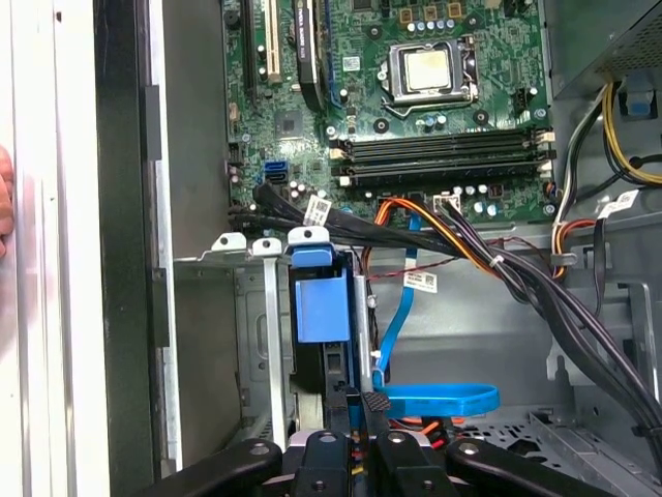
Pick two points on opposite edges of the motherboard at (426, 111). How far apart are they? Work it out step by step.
Real span ~ 24.4 cm
Opposite edges: (228, 111), (548, 111)
Span in pixels = 548 - 228 = 320 px
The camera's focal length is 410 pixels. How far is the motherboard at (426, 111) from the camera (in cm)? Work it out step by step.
Depth = focal length * real span / span in pixels = 410 * 24.4 / 320 = 31.3 cm
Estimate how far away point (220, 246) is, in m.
0.173
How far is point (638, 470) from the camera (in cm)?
22.6
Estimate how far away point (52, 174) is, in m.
0.356
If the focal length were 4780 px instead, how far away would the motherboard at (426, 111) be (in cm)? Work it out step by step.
Depth = focal length * real span / span in pixels = 4780 * 24.4 / 320 = 364.5 cm
